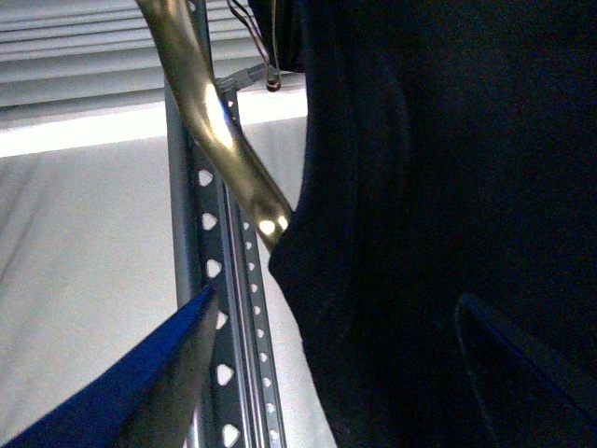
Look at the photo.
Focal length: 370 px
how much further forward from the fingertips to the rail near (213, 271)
Something like 0.251m.

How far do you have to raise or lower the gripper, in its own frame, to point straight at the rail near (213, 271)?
Move the gripper 0.176m down.

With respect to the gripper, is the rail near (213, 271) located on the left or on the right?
The rail near (213, 271)? left.

